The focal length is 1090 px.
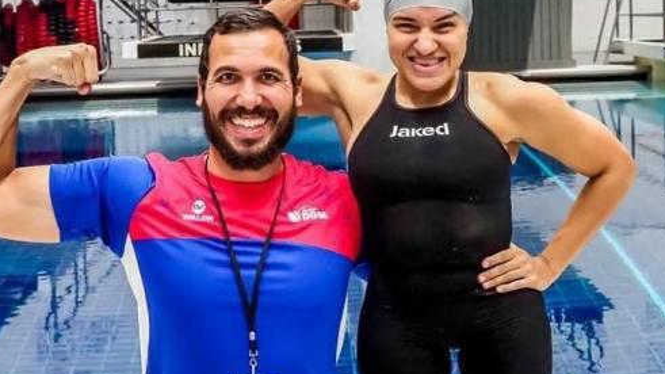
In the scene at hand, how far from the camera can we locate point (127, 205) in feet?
6.10

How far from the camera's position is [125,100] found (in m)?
14.8

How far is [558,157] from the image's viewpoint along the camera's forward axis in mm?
2334

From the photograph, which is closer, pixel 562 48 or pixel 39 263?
pixel 39 263

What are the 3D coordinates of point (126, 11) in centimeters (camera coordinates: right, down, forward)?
(-283, -241, 1497)

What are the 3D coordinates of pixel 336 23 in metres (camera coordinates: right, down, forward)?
(0.06, -2.55, 17.00)

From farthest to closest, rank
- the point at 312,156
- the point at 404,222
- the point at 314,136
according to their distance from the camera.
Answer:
the point at 314,136, the point at 312,156, the point at 404,222

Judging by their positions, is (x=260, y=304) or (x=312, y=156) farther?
(x=312, y=156)

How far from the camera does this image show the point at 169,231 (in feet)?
5.98

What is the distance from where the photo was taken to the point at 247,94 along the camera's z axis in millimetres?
1767

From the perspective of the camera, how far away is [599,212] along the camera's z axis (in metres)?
2.39

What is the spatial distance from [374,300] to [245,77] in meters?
0.71

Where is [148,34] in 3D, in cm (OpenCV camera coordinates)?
(-258, -214, 1525)

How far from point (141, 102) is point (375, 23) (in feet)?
10.9

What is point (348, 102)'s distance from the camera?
2.37 m

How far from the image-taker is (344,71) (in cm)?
242

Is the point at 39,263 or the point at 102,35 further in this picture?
the point at 102,35

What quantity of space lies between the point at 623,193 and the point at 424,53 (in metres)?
0.56

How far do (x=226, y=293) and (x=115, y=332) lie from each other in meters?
2.91

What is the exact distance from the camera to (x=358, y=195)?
223cm

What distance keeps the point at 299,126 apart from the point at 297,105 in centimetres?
996

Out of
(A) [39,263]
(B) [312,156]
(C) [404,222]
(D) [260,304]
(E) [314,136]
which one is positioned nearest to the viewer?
(D) [260,304]

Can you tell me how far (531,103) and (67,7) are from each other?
13.8 m
